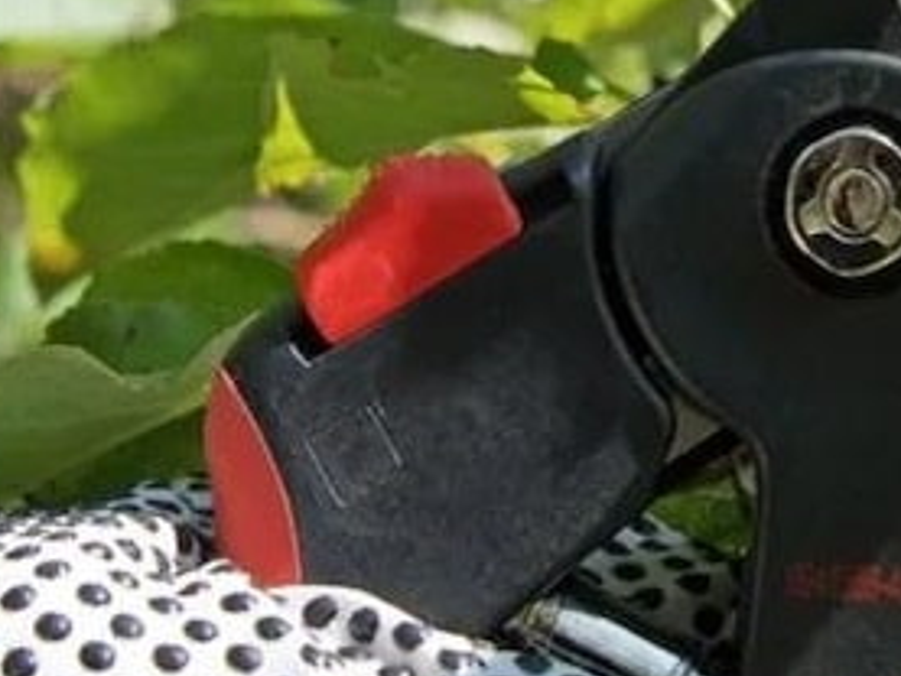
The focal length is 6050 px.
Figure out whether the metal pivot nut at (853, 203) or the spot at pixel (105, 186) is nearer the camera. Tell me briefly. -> Should be the metal pivot nut at (853, 203).
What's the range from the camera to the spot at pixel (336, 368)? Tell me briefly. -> Somewhere near 54 centimetres.
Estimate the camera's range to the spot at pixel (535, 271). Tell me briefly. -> Estimated at 54 centimetres.
